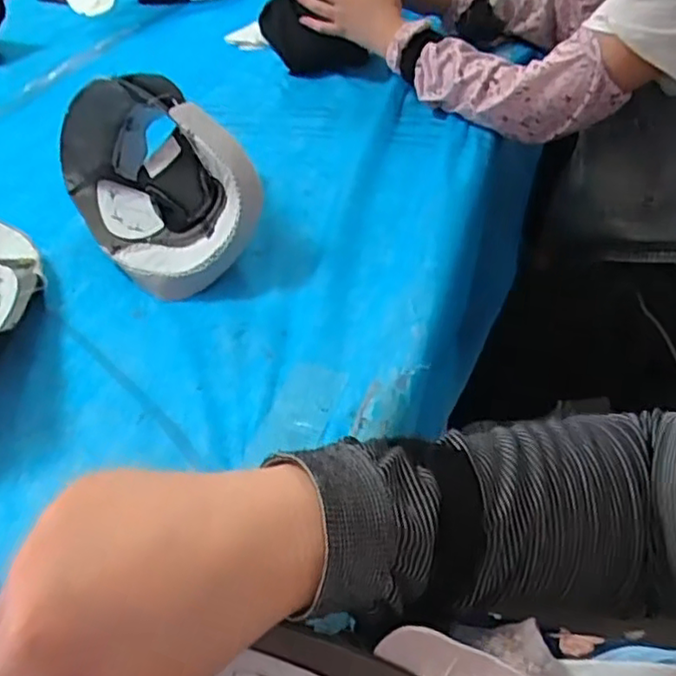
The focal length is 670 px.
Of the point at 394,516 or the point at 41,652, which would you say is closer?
the point at 41,652

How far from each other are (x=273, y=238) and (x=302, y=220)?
41 mm

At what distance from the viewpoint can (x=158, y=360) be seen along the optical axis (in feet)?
1.746

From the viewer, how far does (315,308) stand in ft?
1.879

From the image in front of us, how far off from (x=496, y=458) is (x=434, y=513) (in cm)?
6.5

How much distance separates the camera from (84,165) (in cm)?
71.2

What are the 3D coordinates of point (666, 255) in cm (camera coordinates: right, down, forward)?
(43.3, -10.9, 87.7)

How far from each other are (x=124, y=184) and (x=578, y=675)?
0.625 meters

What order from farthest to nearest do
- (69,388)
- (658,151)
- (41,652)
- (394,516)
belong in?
1. (658,151)
2. (69,388)
3. (394,516)
4. (41,652)

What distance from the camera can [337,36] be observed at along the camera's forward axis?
88.0 centimetres

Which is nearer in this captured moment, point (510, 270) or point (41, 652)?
point (41, 652)

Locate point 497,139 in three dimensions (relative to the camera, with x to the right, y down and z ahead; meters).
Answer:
(0.198, -0.246, 0.827)

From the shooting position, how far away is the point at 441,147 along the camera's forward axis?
792mm

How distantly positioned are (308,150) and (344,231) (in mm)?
188

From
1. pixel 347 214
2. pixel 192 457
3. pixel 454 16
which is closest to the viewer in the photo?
pixel 192 457

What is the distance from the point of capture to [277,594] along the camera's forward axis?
0.754 feet

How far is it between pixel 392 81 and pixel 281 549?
31.23 inches

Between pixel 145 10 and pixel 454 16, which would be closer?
pixel 454 16

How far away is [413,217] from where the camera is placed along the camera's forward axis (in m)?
0.664

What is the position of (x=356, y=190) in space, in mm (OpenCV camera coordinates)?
(20, -161, 723)

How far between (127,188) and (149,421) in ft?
1.097

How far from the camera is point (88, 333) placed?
1.875 ft

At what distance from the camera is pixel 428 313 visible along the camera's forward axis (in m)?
0.540
